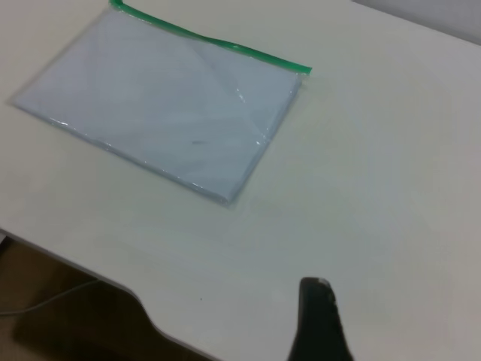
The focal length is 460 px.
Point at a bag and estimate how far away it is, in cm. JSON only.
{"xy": [165, 105], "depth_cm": 59.6}
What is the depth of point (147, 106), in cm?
59.4
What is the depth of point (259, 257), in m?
0.496
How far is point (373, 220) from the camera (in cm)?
52.8
